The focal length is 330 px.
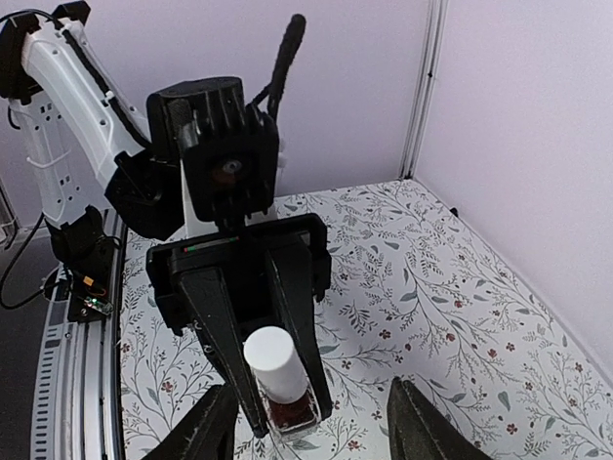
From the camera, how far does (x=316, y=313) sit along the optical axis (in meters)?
0.490

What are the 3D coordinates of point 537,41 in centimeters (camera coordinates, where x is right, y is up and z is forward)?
(42.0, 34.1, 43.5)

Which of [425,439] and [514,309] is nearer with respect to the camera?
[425,439]

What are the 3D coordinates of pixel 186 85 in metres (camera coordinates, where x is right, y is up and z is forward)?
(-0.081, 0.098, 0.201)

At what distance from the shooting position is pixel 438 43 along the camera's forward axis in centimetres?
66.7

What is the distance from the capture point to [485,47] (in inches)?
21.70

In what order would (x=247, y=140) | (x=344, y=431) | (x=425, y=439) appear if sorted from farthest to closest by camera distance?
(x=344, y=431) → (x=247, y=140) → (x=425, y=439)

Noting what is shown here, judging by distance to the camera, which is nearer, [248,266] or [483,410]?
[248,266]

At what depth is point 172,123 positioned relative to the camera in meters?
0.197

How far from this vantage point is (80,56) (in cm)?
23.5

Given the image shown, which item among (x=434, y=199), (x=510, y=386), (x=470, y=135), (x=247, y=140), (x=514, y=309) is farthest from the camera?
(x=434, y=199)

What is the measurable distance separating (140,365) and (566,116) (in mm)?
774

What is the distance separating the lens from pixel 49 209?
0.361 meters

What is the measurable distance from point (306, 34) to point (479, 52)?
1.208 feet

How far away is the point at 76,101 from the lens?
23.4 cm

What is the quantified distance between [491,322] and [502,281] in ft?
0.381

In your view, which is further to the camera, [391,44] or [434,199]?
[434,199]

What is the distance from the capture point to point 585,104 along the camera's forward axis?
1.268 ft

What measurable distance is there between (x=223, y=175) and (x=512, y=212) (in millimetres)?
651

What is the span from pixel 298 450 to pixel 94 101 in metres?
0.417

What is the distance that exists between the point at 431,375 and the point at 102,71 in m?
0.534

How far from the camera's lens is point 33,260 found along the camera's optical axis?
514mm

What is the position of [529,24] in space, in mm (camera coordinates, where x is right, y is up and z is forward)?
(412, 377, 436)
